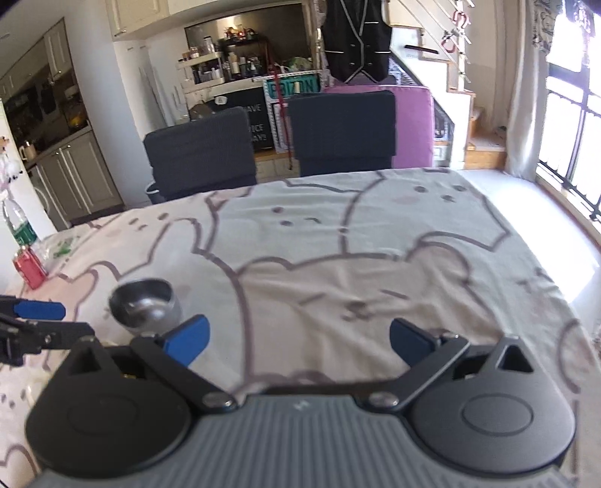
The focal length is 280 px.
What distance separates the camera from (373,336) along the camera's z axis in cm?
29.2

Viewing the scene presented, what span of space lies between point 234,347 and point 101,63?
2333mm

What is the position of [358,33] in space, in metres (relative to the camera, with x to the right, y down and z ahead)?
(0.377, -1.426, 1.355)

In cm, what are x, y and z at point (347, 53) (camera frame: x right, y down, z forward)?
(30.4, -130.9, 145.6)

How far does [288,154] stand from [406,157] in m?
0.877

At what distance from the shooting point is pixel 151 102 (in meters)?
1.899

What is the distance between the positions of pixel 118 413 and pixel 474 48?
3.093 metres

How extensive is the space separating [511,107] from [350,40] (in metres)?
1.636

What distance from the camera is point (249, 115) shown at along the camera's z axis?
6.122ft

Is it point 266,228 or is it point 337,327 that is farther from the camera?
point 266,228

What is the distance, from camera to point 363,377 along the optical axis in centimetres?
25.8

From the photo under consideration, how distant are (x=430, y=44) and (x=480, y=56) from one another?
0.946 m

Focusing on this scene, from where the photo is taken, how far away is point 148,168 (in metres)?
1.981

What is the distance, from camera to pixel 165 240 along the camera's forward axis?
480 mm

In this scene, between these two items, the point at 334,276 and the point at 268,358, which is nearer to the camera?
the point at 268,358

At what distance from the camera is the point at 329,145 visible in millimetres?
964

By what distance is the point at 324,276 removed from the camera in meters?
0.368

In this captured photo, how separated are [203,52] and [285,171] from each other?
3.822 ft

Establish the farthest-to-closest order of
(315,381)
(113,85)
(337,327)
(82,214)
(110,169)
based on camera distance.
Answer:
(82,214) → (110,169) → (113,85) → (337,327) → (315,381)

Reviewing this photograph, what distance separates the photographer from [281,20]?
65.28 inches

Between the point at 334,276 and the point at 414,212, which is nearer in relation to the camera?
the point at 334,276

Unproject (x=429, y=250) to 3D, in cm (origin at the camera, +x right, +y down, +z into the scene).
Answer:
(18.7, -0.6, 37.7)

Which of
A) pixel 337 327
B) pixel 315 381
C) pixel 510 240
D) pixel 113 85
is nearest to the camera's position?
pixel 315 381
